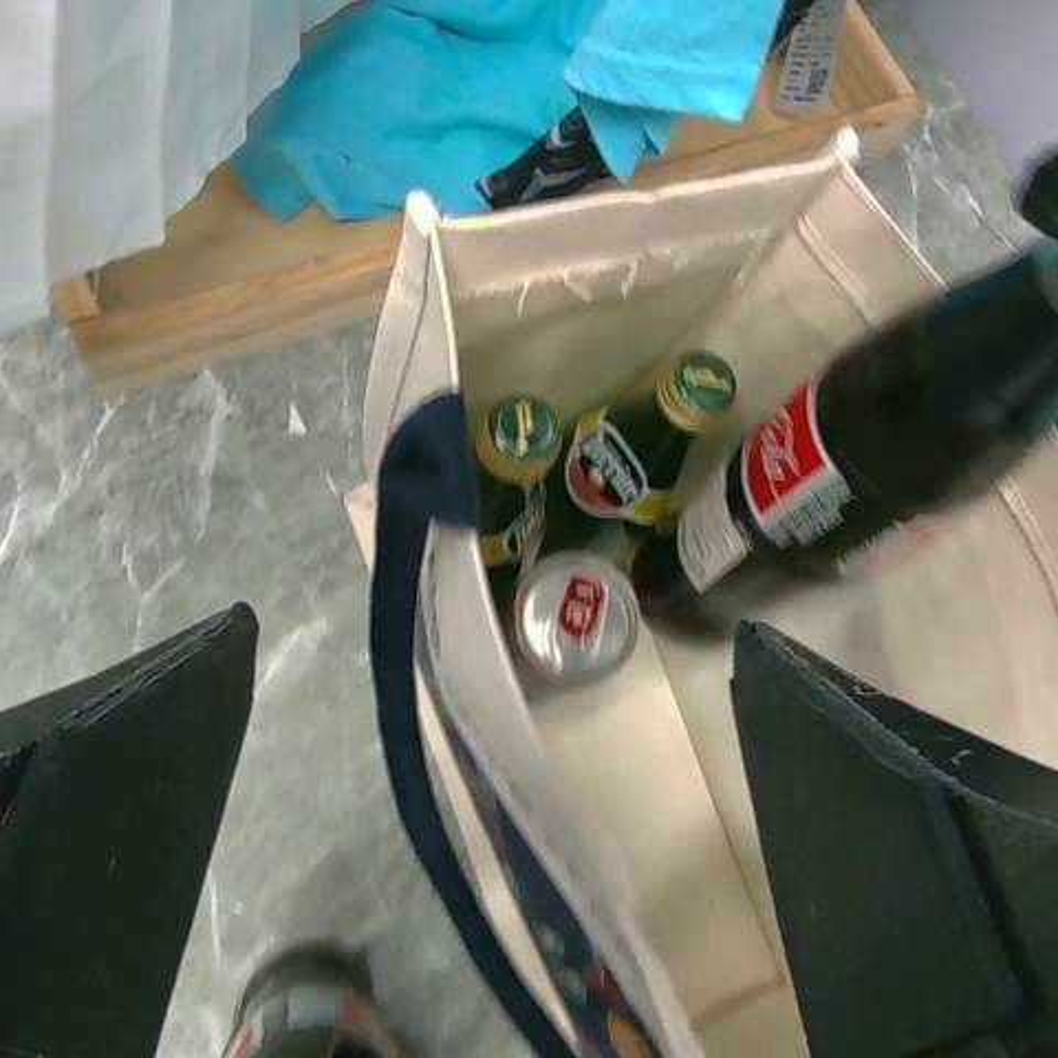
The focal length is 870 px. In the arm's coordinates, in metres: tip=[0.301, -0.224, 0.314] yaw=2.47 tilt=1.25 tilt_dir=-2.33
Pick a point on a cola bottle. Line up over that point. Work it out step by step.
Cola bottle: at (858, 452)
Going straight down, the gripper lands at: (354, 774)
Error right in the picture ≈ 0.115 m
Error up in the picture ≈ 0.074 m
Picture right, in the arm's axes = (cos(yaw), sin(yaw)) = (cos(2.47), sin(2.47)) = (-0.783, 0.622)
Picture up, in the arm's axes = (-sin(yaw), cos(yaw)) = (-0.622, -0.783)
Move = error right × picture right + error up × picture up = 0.115 × (-0.783, 0.622) + 0.074 × (-0.622, -0.783) = (-0.136, 0.014) m
New position = tip + move = (0.301, -0.224) + (-0.136, 0.014) = (0.165, -0.210) m
Length of the move = √((-0.136)² + 0.014²) = 0.137 m
Lined up before the move (within 0.02 m)? 0.137 ≥ 0.02, so no
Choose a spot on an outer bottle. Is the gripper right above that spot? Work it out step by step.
Outer bottle: at (298, 1003)
Going straight down, the gripper lands at: (354, 774)
Error right in the picture ≈ -0.021 m
Error up in the picture ≈ -0.082 m
Picture right, in the arm's axes = (cos(yaw), sin(yaw)) = (cos(2.47), sin(2.47)) = (-0.783, 0.622)
Picture up, in the arm's axes = (-sin(yaw), cos(yaw)) = (-0.622, -0.783)
Move = error right × picture right + error up × picture up = -0.021 × (-0.783, 0.622) + (-0.082) × (-0.622, -0.783) = (0.067, 0.051) m
New position = tip + move = (0.301, -0.224) + (0.067, 0.051) = (0.368, -0.173) m
Length of the move = √(0.067² + 0.051²) = 0.084 m
Lined up (within 0.02 m)? 0.084 ≥ 0.02, so no
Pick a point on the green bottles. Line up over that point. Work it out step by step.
Green bottles: at (525, 437)
Going straight down, the gripper lands at: (354, 774)
Error right in the picture ≈ 0.034 m
Error up in the picture ≈ 0.097 m
Picture right, in the arm's axes = (cos(yaw), sin(yaw)) = (cos(2.47), sin(2.47)) = (-0.783, 0.622)
Picture up, in the arm's axes = (-sin(yaw), cos(yaw)) = (-0.622, -0.783)
Move = error right × picture right + error up × picture up = 0.034 × (-0.783, 0.622) + 0.097 × (-0.622, -0.783) = (-0.087, -0.055) m
New position = tip + move = (0.301, -0.224) + (-0.087, -0.055) = (0.214, -0.279) m
Length of the move = √((-0.087)² + (-0.055)²) = 0.103 m
Lined up before the move (within 0.02 m)? 0.103 ≥ 0.02, so no
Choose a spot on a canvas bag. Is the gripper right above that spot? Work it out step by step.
Canvas bag: at (706, 265)
Going straight down, the gripper lands at: (354, 774)
Error right in the picture ≈ 0.085 m
Error up in the picture ≈ 0.149 m
Picture right, in the arm's axes = (cos(yaw), sin(yaw)) = (cos(2.47), sin(2.47)) = (-0.783, 0.622)
Picture up, in the arm's axes = (-sin(yaw), cos(yaw)) = (-0.622, -0.783)
Move = error right × picture right + error up × picture up = 0.085 × (-0.783, 0.622) + 0.149 × (-0.622, -0.783) = (-0.159, -0.064) m
New position = tip + move = (0.301, -0.224) + (-0.159, -0.064) = (0.142, -0.288) m
Length of the move = √((-0.159)² + (-0.064)²) = 0.171 m
Lined up (within 0.02 m)? 0.171 ≥ 0.02, so no
